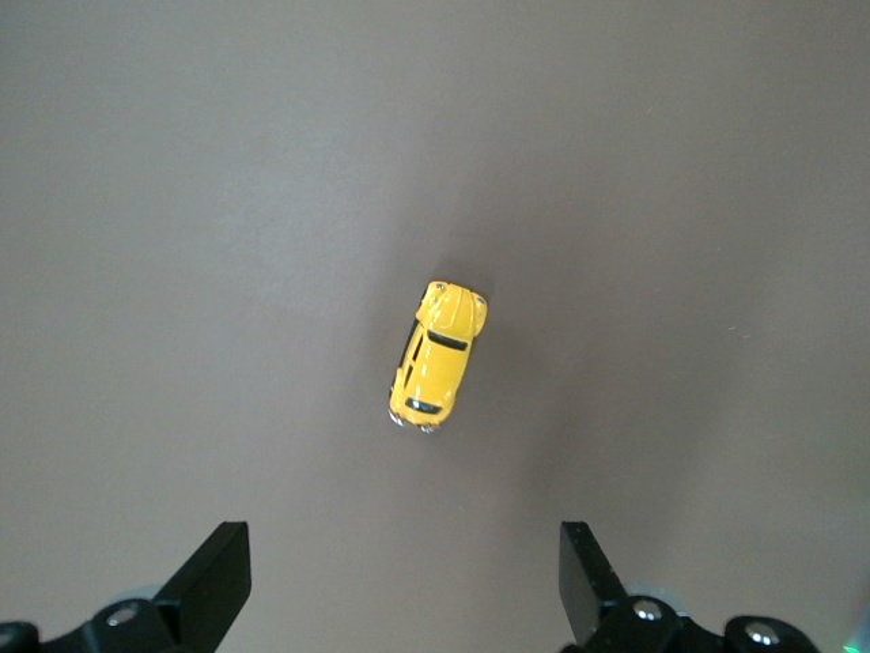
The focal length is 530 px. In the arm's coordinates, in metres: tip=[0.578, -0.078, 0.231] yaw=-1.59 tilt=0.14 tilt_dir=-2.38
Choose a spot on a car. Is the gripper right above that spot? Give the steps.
Car: at (435, 357)
Where the gripper would land: (393, 355)
Gap right in the image: about 0.029 m
Gap up in the image: about 0.006 m
Image right, in the arm's axes = (cos(yaw), sin(yaw)) = (cos(-1.59), sin(-1.59)) = (-0.019, -1.000)
Image up, in the arm's axes = (-sin(yaw), cos(yaw)) = (1.000, -0.019)
Move = gap right * image right + gap up * image up = 0.029 * (-0.019, -1.000) + 0.006 * (1.000, -0.019) = (0.005, -0.029) m
Goal = tip + move = (0.578, -0.078) + (0.005, -0.029) = (0.583, -0.107) m
Distance to move = sqrt(0.005^2 + (-0.029)^2) = 0.029 m
Lined up (within 0.02 m)? 0.029 >= 0.02, so no
